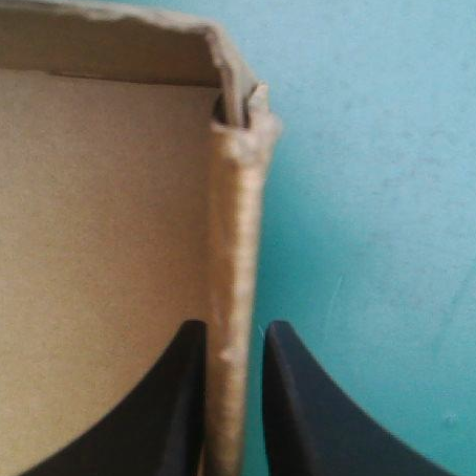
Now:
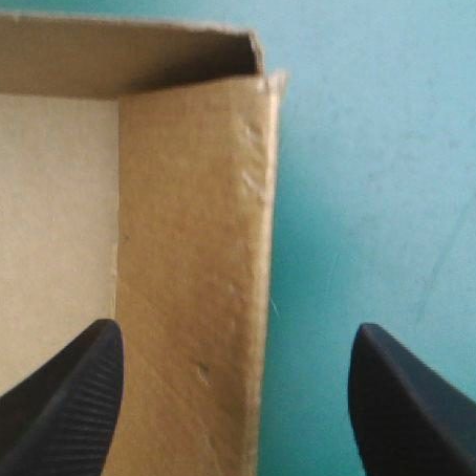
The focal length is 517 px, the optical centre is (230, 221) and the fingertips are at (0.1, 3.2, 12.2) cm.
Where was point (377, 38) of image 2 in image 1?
[405, 7]
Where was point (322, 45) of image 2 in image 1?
[337, 14]
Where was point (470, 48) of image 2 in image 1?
out of view
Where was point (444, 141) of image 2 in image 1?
out of view
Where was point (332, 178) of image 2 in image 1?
[340, 184]
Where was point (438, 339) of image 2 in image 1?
[455, 381]
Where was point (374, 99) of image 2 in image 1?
[396, 85]
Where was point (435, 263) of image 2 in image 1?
[457, 291]
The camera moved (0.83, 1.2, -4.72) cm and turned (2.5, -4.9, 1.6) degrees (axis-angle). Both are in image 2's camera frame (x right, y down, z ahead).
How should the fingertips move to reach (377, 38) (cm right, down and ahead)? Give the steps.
Match in image 1: (405, 7)
Lens distortion: small
Without the rotation = (405, 7) rotated by (-2.5, 4.9, -1.6) degrees = (446, 21)
Disparity in x = 446 − 377 = 69 px
Pixels from centre = 446 − 230 = 216 px
Depth = (focal length × move right − pixels from centre × move ahead) / disparity = (517 × 0.83 − 216 × (-4.72)) / 69 = (429.11 − (-1019.52)) / 69 = 1448.63 / 69 = 21.0 cm
Right of the camera = (x − centre x) × depth / focal length = (377 − 230) × 21.0 / 517 = 6.0 cm
Down from the camera = (y − centre y) × depth / focal length = (38 − 221) × 21.0 / 517 = -7.4 cm
From the fingertips = (right, down, depth) − fingertips = (6.0, -7.4, 21.0) − (0.1, 3.2, 12.2) = (5.9, -10.6, 8.8) cm
If I closed now, would that point be between the fingertips? no
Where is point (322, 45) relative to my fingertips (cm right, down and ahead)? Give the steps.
Match in image 1: (337, 14)
Lens distortion: small
Without the rotation = (337, 14) rotated by (-2.5, 4.9, -1.6) degrees = (376, 32)
Disparity in x = 376 − 322 = 54 px
Pixels from centre = 376 − 230 = 146 px
Depth = (focal length × move right − pixels from centre × move ahead) / disparity = (517 × 0.83 − 146 × (-4.72)) / 54 = (429.11 − (-689.12)) / 54 = 1118.23 / 54 = 20.7 cm
Right of the camera = (x − centre x) × depth / focal length = (322 − 230) × 20.7 / 517 = 3.7 cm
Down from the camera = (y − centre y) × depth / focal length = (45 − 221) × 20.7 / 517 = -7.0 cm
From the fingertips = (right, down, depth) − fingertips = (3.7, -7.0, 20.7) − (0.1, 3.2, 12.2) = (3.6, -10.2, 8.5) cm
If I closed now, would that point be between the fingertips? no
